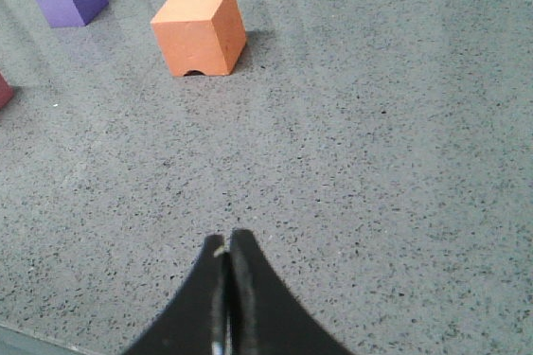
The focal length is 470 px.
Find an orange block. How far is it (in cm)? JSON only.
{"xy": [197, 26], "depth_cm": 40.5}
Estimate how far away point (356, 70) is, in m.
0.39
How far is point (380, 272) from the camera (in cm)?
25.8
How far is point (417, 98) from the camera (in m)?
0.35
